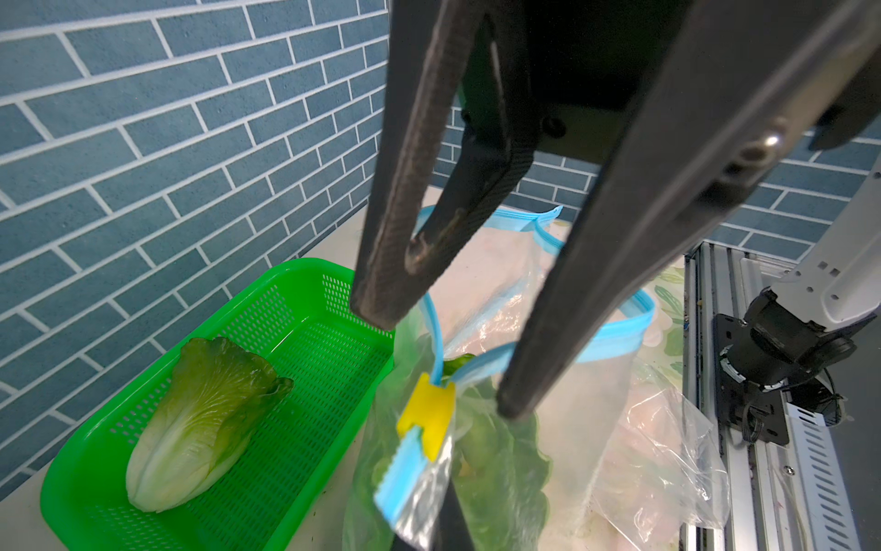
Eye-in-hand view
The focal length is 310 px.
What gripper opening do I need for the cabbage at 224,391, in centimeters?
10.2 centimeters.
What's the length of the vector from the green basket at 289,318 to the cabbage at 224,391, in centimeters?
17.1 centimeters.
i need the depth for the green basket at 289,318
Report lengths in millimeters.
501 millimeters.
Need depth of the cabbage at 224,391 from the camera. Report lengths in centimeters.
34.3 centimeters.
